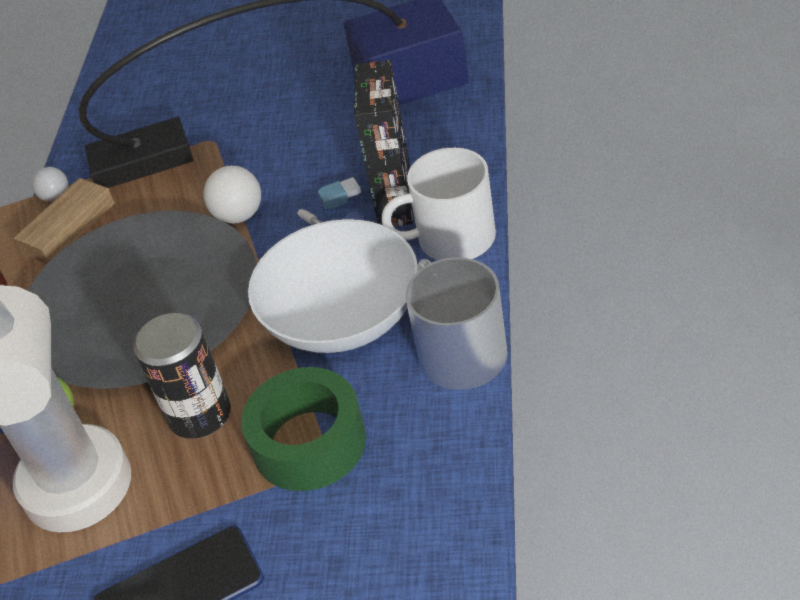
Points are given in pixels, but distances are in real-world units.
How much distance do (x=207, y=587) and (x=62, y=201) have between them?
586mm

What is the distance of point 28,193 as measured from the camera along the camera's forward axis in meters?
2.804

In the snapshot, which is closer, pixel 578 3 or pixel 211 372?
pixel 211 372

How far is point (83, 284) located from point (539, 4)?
192.7cm

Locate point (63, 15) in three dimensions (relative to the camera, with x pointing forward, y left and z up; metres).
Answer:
(3.330, 0.923, 0.781)

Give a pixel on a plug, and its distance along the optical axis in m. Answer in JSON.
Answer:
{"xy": [338, 193], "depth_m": 1.416}

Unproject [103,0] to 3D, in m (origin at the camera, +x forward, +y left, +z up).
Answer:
(3.354, 0.819, 0.828)

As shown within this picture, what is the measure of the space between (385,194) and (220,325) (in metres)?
0.234

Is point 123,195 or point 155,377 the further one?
point 123,195

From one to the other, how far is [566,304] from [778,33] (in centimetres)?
96.6

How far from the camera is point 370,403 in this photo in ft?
3.979

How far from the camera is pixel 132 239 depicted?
4.650 feet

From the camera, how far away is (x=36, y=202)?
151.4 centimetres

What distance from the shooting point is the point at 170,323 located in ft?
3.795

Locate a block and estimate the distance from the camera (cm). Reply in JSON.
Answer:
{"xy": [64, 220], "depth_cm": 144.1}

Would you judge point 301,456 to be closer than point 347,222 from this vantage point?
Yes

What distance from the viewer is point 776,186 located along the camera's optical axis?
8.056 feet

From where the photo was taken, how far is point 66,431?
3.626ft

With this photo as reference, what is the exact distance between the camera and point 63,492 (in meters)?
1.145
